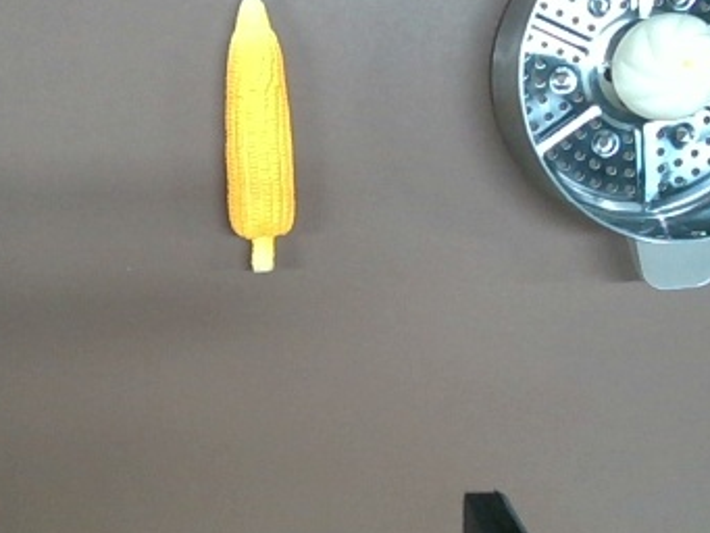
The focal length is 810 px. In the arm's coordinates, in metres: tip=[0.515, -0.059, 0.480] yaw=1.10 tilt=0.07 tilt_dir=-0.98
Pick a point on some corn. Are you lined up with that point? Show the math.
Corn: at (261, 159)
Where the gripper would land: (282, 189)
Error right in the image: about -0.014 m
Error up in the image: about 0.022 m
Image right, in the arm's axes = (cos(yaw), sin(yaw)) = (cos(1.10), sin(1.10)) = (0.454, 0.891)
Image up, in the arm's axes = (-sin(yaw), cos(yaw)) = (-0.891, 0.454)
Move = error right * image right + error up * image up = -0.014 * (0.454, 0.891) + 0.022 * (-0.891, 0.454) = (-0.026, -0.002) m
New position = tip + move = (0.515, -0.059) + (-0.026, -0.002) = (0.489, -0.061) m
Length of the move = sqrt((-0.026)^2 + (-0.002)^2) = 0.026 m
Lined up (within 0.02 m)? 0.026 >= 0.02, so no
